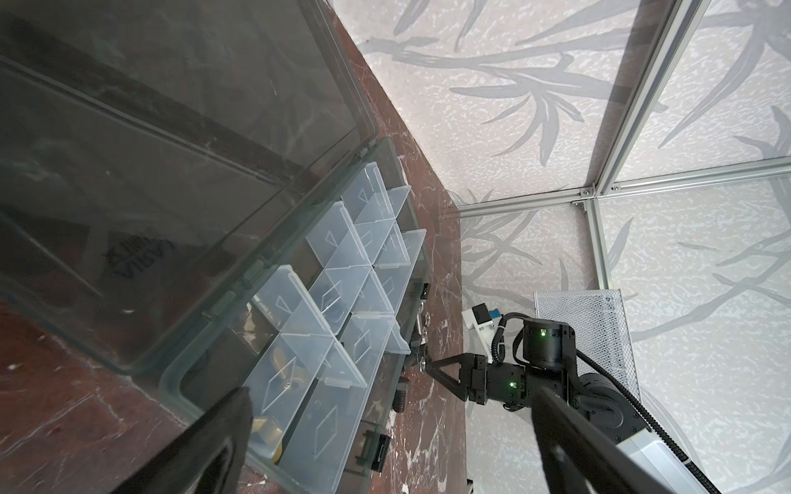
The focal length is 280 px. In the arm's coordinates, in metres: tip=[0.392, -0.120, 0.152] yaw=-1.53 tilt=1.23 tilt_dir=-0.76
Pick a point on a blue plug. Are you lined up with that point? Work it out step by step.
Blue plug: at (495, 315)
Where the gripper would land if lowered straight down: (162, 376)
Error right in the picture ~ 0.432 m
Error up in the picture ~ 0.037 m
Picture right, in the arm's axes = (cos(yaw), sin(yaw)) = (cos(-1.53), sin(-1.53)) = (0.041, -0.999)
Picture up, in the arm's axes = (-sin(yaw), cos(yaw)) = (0.999, 0.041)
Move = error right * picture right + error up * picture up = 0.432 * (0.041, -0.999) + 0.037 * (0.999, 0.041) = (0.055, -0.430) m
New position = tip + move = (0.392, -0.120) + (0.055, -0.430) = (0.447, -0.550) m
Length of the move = sqrt(0.055**2 + (-0.430)**2) = 0.434 m
Lined up (within 0.02 m)? 0.434 >= 0.02, so no
